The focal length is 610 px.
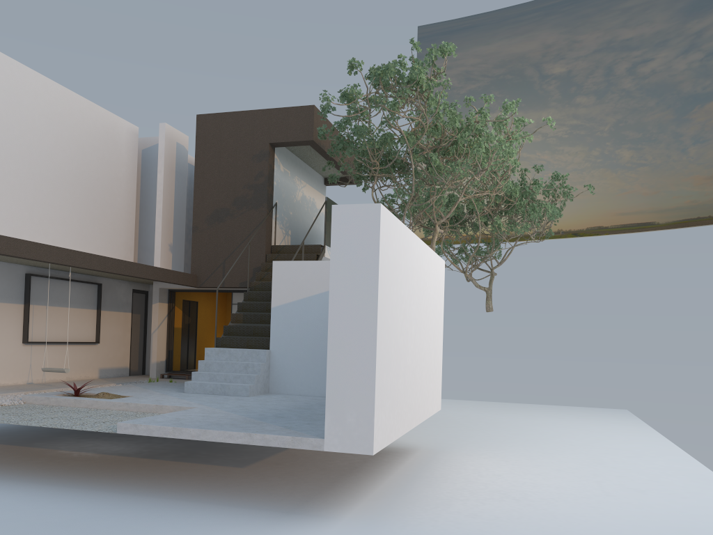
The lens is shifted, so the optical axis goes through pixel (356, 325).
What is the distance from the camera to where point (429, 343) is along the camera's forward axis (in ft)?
28.0

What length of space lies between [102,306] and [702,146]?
699 inches

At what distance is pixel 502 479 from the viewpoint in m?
7.77

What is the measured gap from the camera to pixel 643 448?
412 inches

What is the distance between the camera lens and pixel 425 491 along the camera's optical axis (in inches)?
277

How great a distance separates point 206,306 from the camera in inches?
625

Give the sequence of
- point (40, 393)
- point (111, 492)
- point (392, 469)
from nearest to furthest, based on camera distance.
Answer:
point (111, 492) → point (392, 469) → point (40, 393)

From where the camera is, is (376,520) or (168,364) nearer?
(376,520)

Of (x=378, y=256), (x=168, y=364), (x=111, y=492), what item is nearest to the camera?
(x=378, y=256)

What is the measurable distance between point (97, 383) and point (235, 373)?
3545mm

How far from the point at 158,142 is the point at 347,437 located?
1170 cm

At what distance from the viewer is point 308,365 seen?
1022cm

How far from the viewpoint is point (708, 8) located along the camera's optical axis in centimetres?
1886

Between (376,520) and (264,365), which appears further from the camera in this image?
(264,365)

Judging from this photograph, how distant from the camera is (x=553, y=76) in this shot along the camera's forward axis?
72.6 feet

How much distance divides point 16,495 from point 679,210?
64.2 ft

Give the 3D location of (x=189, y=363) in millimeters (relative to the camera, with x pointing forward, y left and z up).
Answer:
(15226, 4130, -949)

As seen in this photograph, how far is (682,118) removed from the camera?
761 inches

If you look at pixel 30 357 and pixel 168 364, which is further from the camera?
pixel 168 364

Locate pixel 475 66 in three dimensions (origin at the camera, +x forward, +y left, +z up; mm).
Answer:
(23675, -4572, 9974)

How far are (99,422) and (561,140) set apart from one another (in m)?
19.5

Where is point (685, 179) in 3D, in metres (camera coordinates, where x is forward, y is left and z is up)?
(19.19, -10.27, 4.56)

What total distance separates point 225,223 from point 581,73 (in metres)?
15.2
